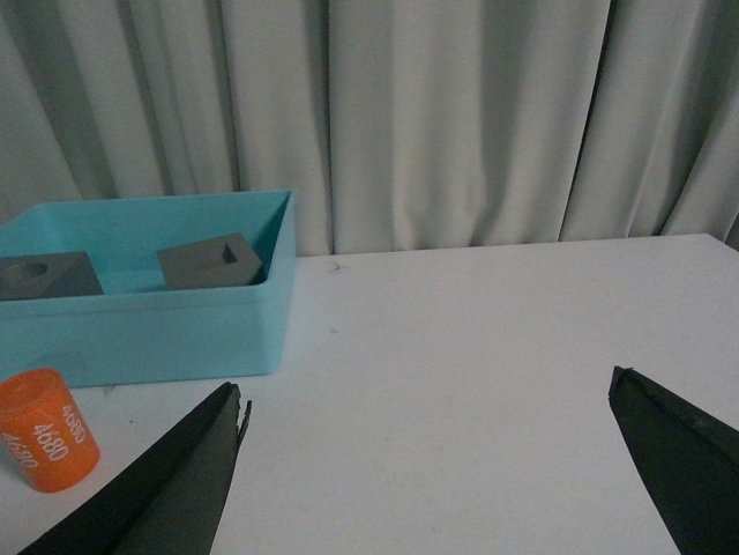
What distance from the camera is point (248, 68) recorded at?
1.647 feet

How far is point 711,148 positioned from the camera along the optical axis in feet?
1.893

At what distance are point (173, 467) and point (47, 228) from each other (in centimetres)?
62.1

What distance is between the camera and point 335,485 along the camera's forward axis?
0.334m

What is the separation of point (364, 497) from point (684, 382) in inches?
12.09

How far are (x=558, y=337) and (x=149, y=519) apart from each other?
46.7cm

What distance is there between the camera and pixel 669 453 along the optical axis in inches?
3.27

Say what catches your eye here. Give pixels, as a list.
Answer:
- box (150,330)

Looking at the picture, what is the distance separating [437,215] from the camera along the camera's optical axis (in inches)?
24.84

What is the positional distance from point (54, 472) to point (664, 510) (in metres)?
0.379

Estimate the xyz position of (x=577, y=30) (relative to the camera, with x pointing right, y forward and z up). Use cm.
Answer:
(22.4, 49.2, 27.3)

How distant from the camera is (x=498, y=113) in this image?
564 millimetres

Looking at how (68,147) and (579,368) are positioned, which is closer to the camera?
(579,368)

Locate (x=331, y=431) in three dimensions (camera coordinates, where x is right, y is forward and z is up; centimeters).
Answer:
(-3.1, 37.7, -12.2)

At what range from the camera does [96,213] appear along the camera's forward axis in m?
0.568

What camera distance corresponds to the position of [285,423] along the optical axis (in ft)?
1.264

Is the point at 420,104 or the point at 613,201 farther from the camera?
the point at 613,201

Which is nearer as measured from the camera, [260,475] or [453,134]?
[260,475]
